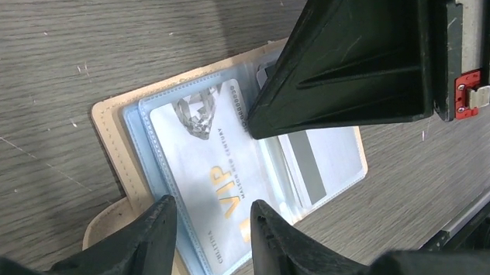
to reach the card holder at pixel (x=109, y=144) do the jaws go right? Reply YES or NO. NO
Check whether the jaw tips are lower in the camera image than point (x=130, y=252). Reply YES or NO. NO
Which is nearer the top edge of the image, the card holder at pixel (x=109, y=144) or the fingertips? the card holder at pixel (x=109, y=144)
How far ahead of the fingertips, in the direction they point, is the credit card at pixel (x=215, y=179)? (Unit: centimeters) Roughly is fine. 2 cm
